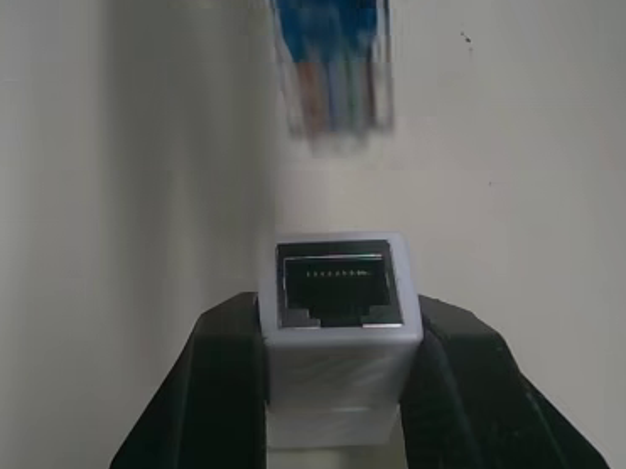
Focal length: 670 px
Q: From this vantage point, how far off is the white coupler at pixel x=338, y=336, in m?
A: Estimated at 0.081 meters.
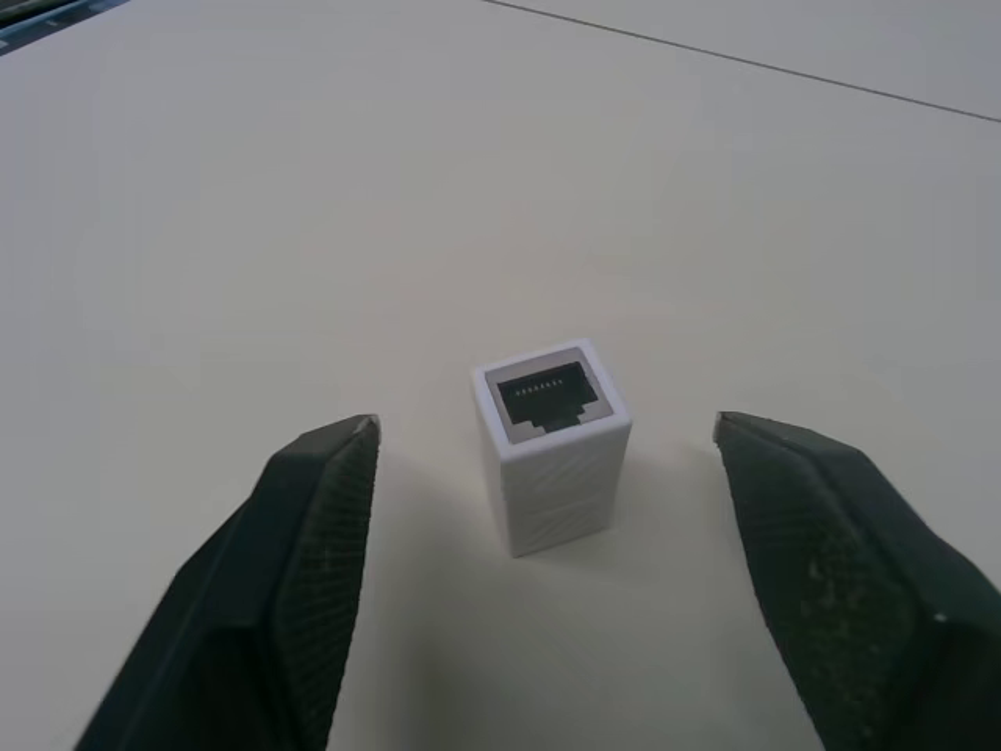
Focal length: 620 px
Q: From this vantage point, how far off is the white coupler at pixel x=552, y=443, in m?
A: Estimated at 0.087 meters.
